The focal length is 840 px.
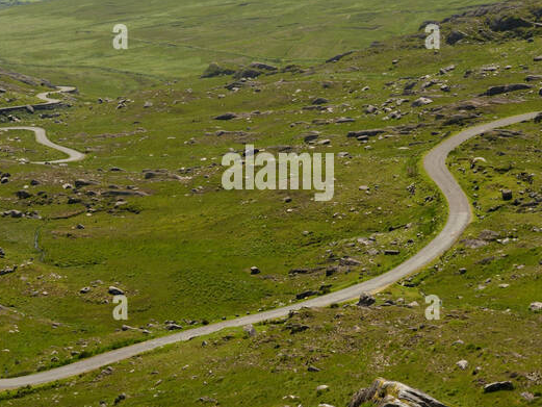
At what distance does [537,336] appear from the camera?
67846 mm

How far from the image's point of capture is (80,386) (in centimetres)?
7405

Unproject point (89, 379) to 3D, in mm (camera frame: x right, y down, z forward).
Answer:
(-16461, 16071, 75802)

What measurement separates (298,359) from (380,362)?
742cm

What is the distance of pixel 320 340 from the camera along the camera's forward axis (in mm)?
74585

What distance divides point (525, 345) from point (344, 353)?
14865 mm

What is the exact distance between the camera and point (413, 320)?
76.9 m

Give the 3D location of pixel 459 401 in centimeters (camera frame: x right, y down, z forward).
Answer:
(1309, 1378, 5760)

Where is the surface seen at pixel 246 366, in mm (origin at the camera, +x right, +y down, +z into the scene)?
(-2149, 14209, 72036)

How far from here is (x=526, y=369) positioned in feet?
200

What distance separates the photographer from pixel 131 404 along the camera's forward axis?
67003mm

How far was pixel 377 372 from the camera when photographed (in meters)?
66.0

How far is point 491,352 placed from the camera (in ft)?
214

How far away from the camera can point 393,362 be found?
67.6m

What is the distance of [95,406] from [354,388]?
70.3 feet
